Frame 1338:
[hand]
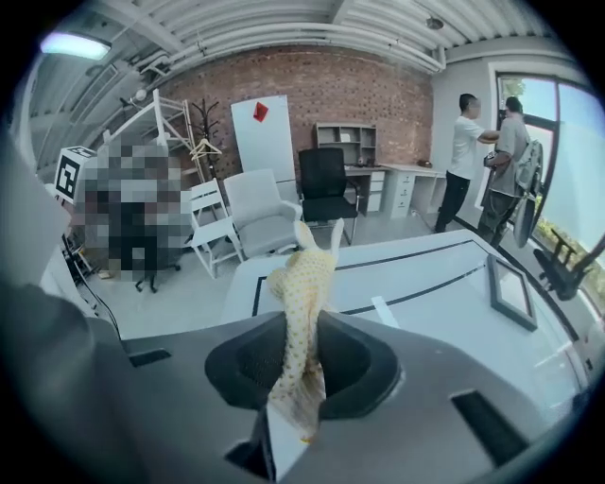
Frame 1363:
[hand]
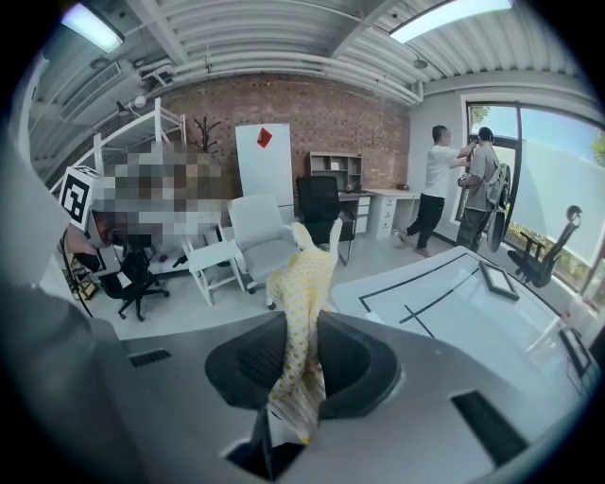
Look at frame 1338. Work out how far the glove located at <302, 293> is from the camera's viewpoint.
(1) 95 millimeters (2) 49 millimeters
1
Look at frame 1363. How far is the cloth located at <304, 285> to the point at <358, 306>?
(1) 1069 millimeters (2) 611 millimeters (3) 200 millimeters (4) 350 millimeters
3
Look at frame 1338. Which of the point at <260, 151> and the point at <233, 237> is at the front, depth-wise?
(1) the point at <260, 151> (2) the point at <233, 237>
2
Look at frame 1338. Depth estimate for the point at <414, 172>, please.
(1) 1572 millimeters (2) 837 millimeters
1
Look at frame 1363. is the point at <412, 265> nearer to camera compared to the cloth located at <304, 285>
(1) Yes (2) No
2
